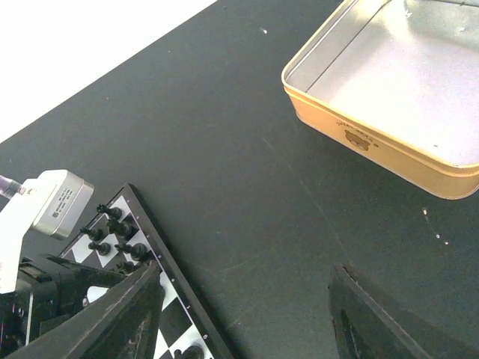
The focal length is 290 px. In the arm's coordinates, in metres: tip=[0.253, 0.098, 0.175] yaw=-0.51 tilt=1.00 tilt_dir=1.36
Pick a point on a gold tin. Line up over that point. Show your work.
Gold tin: at (383, 80)
Where the gripper would land: (332, 311)
Gap right in the image ~ 0.082 m
Gap up in the image ~ 0.211 m
Image right, in the arm's axes = (cos(yaw), sin(yaw)) = (cos(-0.51), sin(-0.51)) = (0.873, -0.488)
Image up, in the arm's axes = (-sin(yaw), cos(yaw)) = (0.488, 0.873)
Move = gap right * image right + gap up * image up = 0.082 * (0.873, -0.488) + 0.211 * (0.488, 0.873) = (0.175, 0.144) m
Goal = tip + move = (0.253, 0.098) + (0.175, 0.144) = (0.428, 0.242) m
Length of the move = sqrt(0.175**2 + 0.144**2) = 0.227 m
Already lined up (within 0.02 m)? 0.227 >= 0.02, so no
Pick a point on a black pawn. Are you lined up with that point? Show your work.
Black pawn: at (114, 212)
Where the gripper would land: (332, 311)
Gap right in the image ~ -0.235 m
Gap up in the image ~ 0.113 m
Image right, in the arm's axes = (cos(yaw), sin(yaw)) = (cos(-0.51), sin(-0.51)) = (0.873, -0.488)
Image up, in the arm's axes = (-sin(yaw), cos(yaw)) = (0.488, 0.873)
Move = gap right * image right + gap up * image up = -0.235 * (0.873, -0.488) + 0.113 * (0.488, 0.873) = (-0.150, 0.213) m
Goal = tip + move = (0.253, 0.098) + (-0.150, 0.213) = (0.103, 0.311) m
Length of the move = sqrt((-0.150)**2 + 0.213**2) = 0.261 m
Lined up (within 0.02 m)? 0.261 >= 0.02, so no
